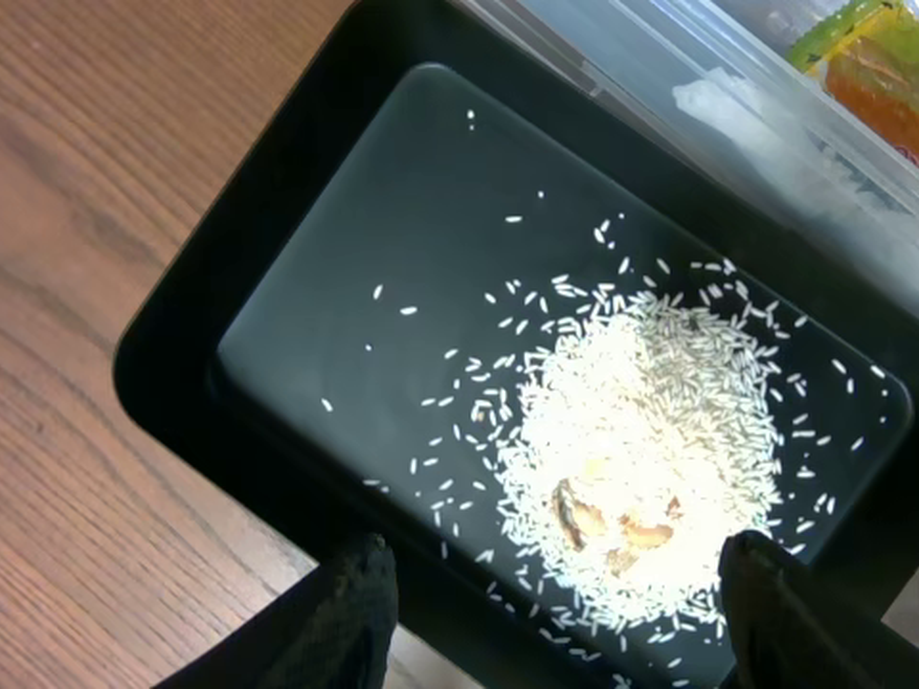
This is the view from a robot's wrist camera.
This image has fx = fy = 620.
Only counting the approach direction, the black tray at column 230, row 404 is forward of the fingertip plane by 15 cm.
To line the gripper up with the black tray at column 230, row 404, it needs to move 13 cm left.
